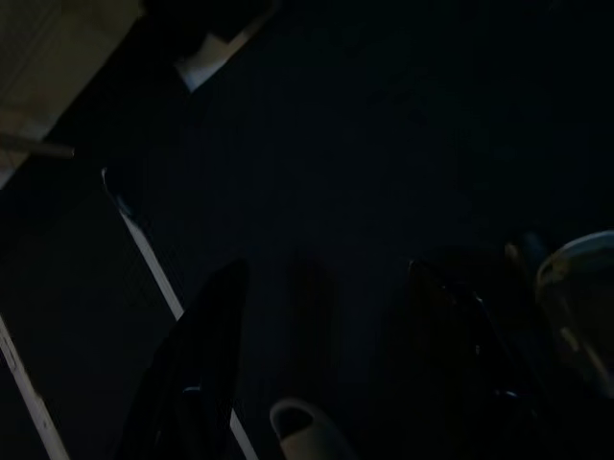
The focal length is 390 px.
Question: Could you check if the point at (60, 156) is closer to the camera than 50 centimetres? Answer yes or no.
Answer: no

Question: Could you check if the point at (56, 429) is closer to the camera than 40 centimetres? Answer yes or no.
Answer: no

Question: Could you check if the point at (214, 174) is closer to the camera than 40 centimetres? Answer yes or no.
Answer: no

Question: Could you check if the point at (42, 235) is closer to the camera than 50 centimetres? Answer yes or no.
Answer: no

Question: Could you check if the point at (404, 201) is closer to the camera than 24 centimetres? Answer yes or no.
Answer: no

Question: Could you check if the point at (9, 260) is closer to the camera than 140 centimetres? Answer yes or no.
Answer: yes

